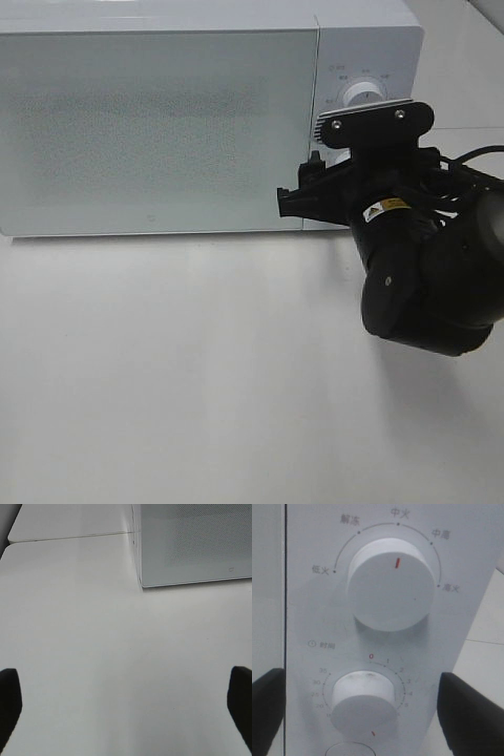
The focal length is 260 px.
The distance from the fingertips to the timer knob located at (364, 701) is 1.7 cm.
The distance from the fingertips to the power knob located at (390, 583) is 5.0 cm.
